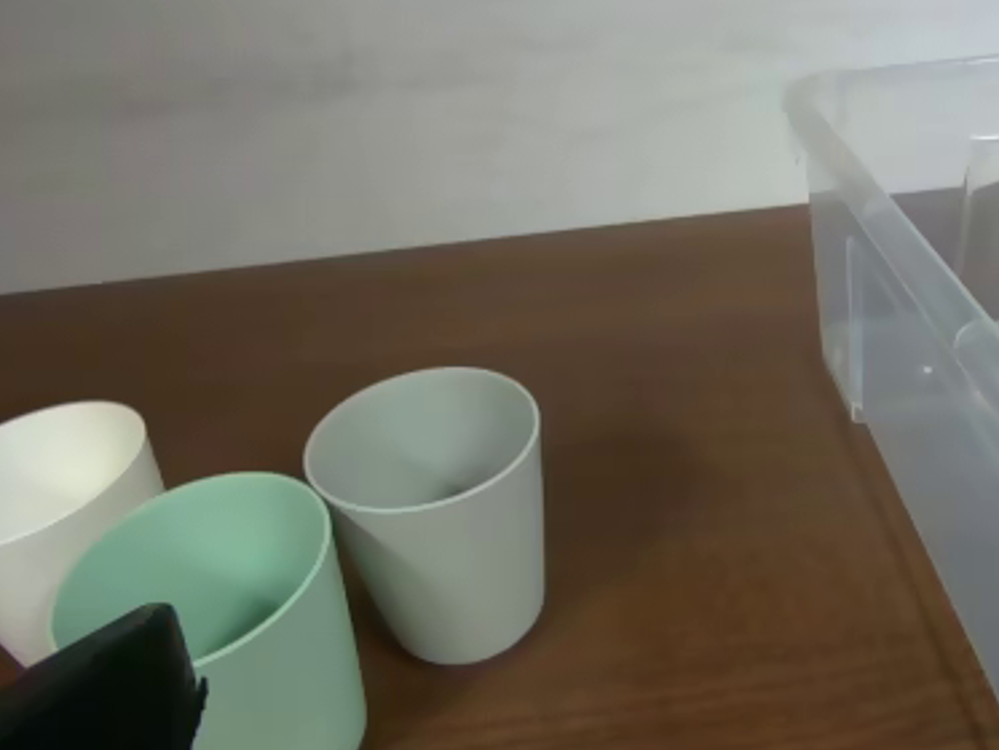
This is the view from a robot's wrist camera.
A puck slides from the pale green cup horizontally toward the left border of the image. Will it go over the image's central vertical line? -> no
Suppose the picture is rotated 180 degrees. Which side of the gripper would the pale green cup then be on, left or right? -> right
